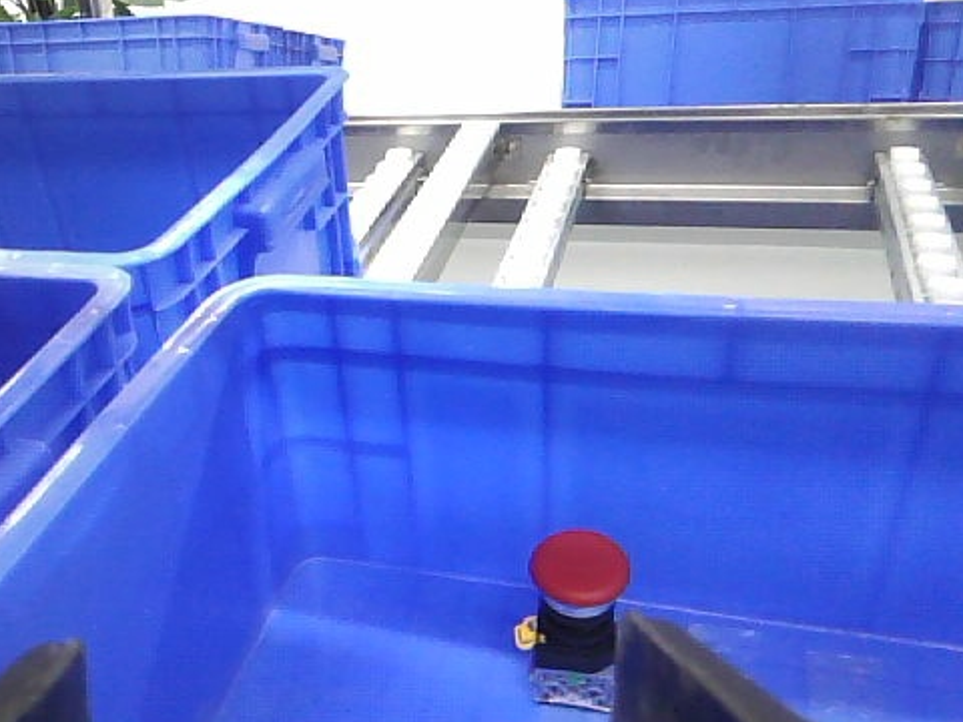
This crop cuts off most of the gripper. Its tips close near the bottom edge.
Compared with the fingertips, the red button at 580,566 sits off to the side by 9.3 cm right.
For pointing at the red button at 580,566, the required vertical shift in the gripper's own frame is down.
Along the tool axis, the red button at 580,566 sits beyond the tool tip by 23.4 cm.
